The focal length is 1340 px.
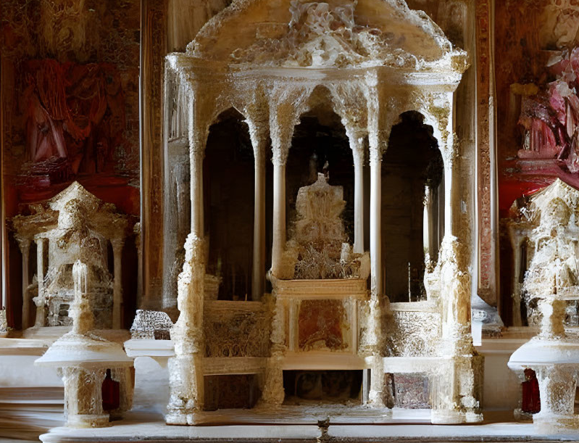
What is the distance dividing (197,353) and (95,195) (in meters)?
3.64

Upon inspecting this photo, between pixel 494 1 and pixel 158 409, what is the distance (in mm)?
6404

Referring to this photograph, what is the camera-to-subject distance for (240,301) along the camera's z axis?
14.7 metres

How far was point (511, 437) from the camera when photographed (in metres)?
11.6

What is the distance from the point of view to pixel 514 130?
654 inches

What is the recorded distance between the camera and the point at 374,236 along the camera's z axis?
1515 cm

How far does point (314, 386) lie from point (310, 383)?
0.06 m

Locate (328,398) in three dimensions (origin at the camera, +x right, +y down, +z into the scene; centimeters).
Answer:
(43, 196, 1509)

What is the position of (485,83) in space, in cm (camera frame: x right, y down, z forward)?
(240, -169, 1647)

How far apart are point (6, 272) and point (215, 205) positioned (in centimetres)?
270

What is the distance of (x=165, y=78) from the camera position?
1630cm

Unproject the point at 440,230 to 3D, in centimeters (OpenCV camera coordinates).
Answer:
(184, 10, 1646)

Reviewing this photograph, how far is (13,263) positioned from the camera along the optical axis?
1631cm

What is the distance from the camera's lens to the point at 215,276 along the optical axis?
15.4 metres

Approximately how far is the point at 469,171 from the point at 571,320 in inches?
84.2

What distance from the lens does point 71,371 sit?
12170mm

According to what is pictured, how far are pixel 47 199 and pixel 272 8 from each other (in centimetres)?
361

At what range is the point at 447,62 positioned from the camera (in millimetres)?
15500
